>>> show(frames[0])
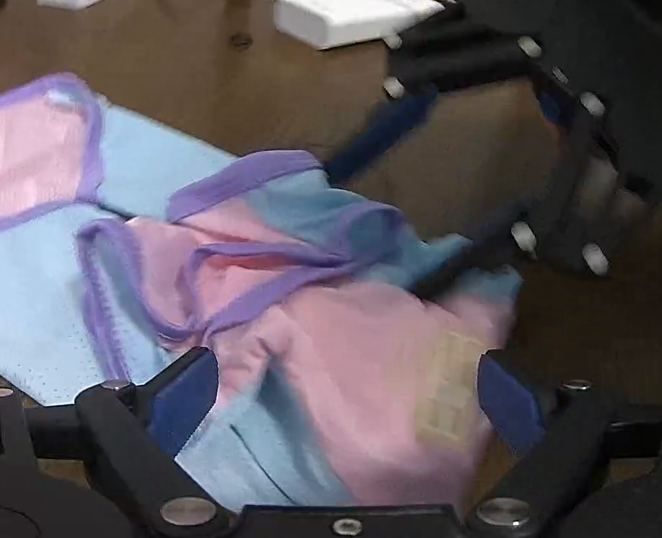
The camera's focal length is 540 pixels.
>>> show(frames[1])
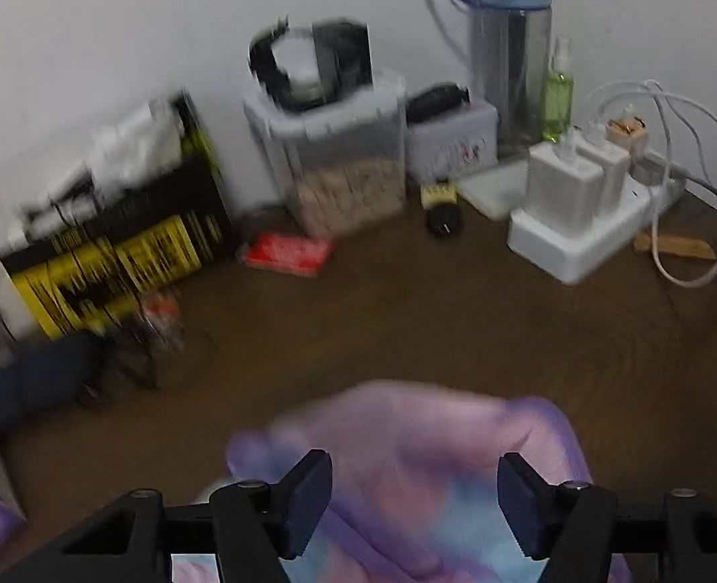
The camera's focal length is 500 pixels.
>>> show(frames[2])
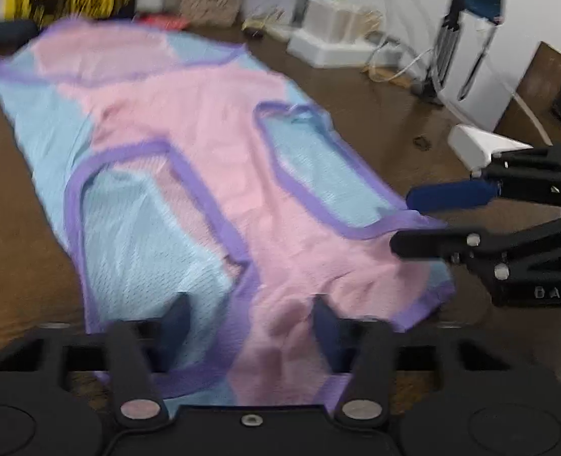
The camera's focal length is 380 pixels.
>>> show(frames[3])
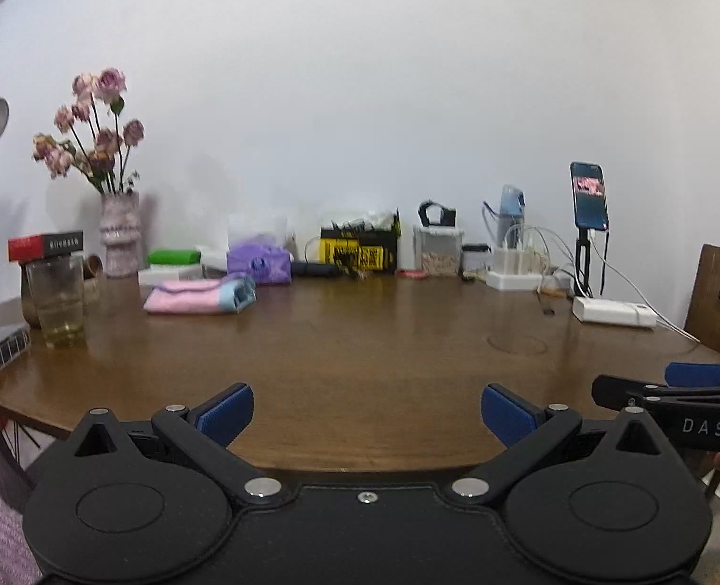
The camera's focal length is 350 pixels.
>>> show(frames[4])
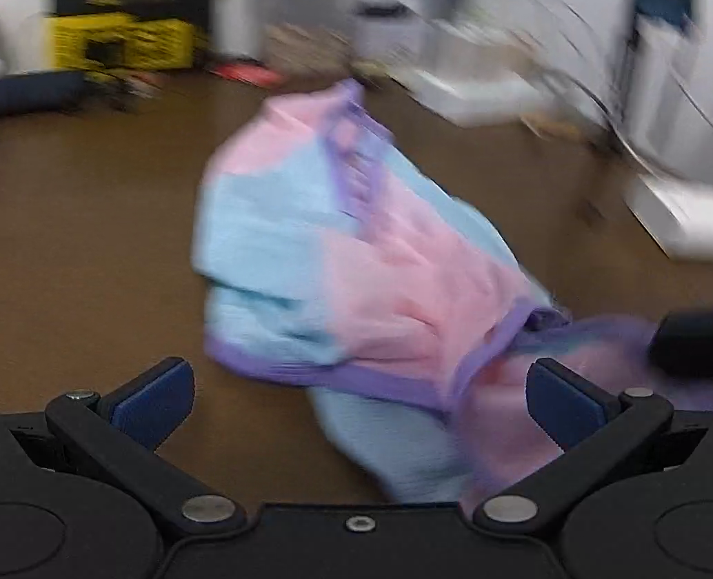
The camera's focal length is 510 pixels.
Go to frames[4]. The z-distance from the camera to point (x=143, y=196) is 13 in.
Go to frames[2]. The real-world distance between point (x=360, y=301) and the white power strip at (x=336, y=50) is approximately 15 in.
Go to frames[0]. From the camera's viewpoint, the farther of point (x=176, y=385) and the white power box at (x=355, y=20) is the white power box at (x=355, y=20).
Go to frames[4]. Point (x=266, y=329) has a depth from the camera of 9 in.
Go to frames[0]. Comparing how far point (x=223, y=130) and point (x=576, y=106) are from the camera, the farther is point (x=223, y=130).
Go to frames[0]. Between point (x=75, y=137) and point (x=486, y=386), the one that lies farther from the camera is point (x=75, y=137).
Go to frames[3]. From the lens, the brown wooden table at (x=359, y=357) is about 15 in away.
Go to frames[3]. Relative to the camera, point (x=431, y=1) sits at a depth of 32 in.
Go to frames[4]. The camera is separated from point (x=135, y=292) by 10 in.
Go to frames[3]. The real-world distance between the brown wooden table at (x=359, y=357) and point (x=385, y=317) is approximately 6 in.
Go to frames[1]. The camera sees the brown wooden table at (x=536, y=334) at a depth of 11 in.
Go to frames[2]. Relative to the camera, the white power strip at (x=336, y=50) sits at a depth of 19 in.
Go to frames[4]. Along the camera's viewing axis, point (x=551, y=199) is 15 in out.
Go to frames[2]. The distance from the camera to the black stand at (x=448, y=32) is 18 in.
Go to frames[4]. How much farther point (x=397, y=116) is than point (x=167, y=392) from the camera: 15 in.
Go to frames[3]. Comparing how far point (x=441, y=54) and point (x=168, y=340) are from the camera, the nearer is point (x=168, y=340).
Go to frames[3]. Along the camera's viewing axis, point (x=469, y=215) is 37 in out.
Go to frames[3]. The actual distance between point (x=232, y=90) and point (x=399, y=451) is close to 41 in.
